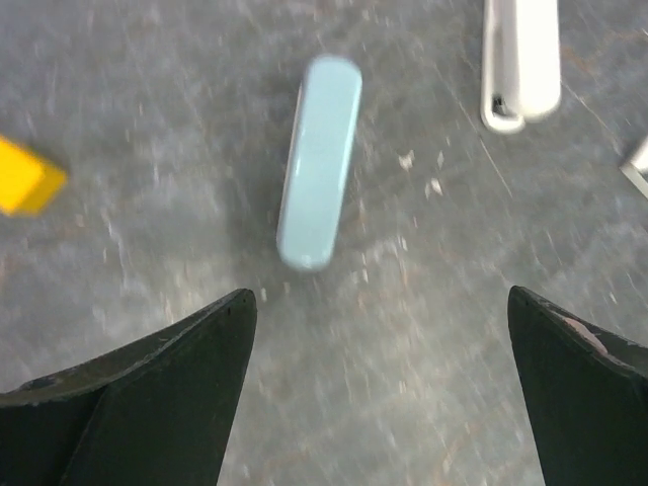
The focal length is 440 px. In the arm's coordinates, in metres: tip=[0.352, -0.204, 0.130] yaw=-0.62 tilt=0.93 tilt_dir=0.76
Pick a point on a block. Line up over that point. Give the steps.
Block: at (7, 176)
Where the gripper would land: (334, 279)
Gap right in the image ≈ -0.153 m
Gap up in the image ≈ 0.051 m
Image right, in the arm's axes = (cos(yaw), sin(yaw)) = (cos(-0.62), sin(-0.62)) = (0.814, -0.581)
Image up, in the arm's axes = (-sin(yaw), cos(yaw)) = (0.581, 0.814)
Move = gap right × image right + gap up × image up = -0.153 × (0.814, -0.581) + 0.051 × (0.581, 0.814) = (-0.095, 0.130) m
Target = tip + move = (0.352, -0.204) + (-0.095, 0.130) = (0.257, -0.074) m
Distance to move = √((-0.095)² + 0.130²) = 0.161 m
Lined up before moving (within 0.02 m)? 0.161 ≥ 0.02, so no
